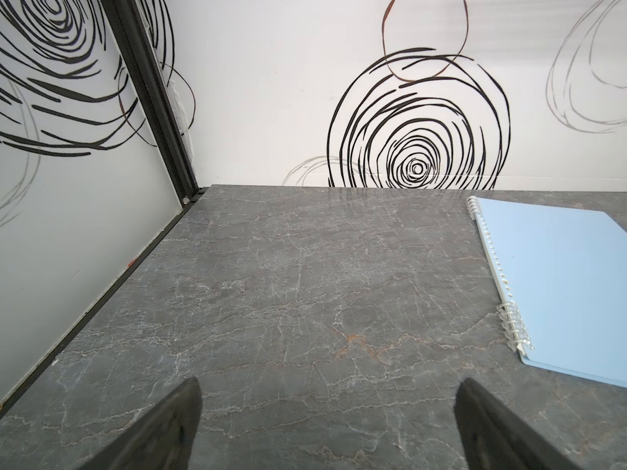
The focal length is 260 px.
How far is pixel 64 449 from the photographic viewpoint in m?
0.191

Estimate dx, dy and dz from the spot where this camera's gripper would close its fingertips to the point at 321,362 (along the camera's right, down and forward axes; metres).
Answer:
(0.001, 0.050, 0.128)

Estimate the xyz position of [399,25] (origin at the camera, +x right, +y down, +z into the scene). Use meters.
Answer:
(0.125, -0.283, 0.374)

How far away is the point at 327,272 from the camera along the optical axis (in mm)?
303

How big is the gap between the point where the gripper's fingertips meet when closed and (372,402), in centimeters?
12.7

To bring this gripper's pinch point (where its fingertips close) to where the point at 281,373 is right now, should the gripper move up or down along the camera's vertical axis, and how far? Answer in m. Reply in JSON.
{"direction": "down", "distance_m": 0.056}

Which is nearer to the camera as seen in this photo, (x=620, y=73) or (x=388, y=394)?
(x=388, y=394)

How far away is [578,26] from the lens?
34.0 centimetres

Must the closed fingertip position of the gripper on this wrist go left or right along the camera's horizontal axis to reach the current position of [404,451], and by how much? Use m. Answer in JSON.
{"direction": "right", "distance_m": 0.055}

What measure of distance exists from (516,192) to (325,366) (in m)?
0.420

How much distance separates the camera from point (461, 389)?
3.42 inches

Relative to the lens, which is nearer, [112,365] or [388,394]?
[388,394]

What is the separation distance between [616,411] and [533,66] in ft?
1.378

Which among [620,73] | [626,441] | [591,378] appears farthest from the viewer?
[620,73]

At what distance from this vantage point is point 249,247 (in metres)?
0.348

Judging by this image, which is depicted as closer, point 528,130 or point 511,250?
point 511,250

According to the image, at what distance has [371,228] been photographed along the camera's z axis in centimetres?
36.5

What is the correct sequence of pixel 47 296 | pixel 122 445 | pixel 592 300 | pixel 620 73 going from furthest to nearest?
pixel 620 73
pixel 47 296
pixel 592 300
pixel 122 445

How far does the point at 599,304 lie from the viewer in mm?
243

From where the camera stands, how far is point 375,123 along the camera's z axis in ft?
1.464

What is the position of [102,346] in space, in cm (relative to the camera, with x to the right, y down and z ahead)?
(-19.1, 9.5, 25.2)

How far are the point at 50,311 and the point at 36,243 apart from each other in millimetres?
69

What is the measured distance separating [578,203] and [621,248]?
4.31 inches

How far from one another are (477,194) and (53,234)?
574mm

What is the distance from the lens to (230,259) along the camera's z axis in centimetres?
33.2

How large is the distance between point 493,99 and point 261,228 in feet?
1.343

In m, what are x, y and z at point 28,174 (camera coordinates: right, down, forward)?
(-0.291, -0.058, 0.291)
